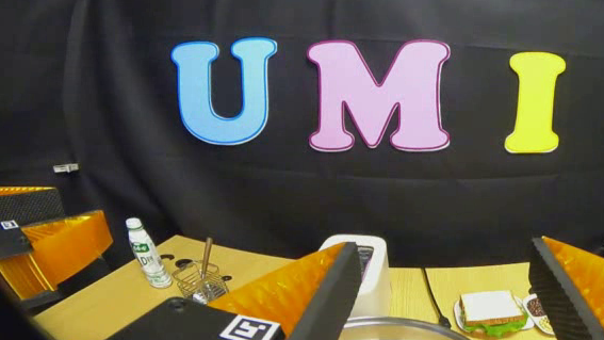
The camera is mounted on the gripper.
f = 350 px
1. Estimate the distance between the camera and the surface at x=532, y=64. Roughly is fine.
29in.
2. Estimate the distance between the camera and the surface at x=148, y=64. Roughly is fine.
38in.
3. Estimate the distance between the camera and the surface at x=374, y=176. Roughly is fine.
37in.
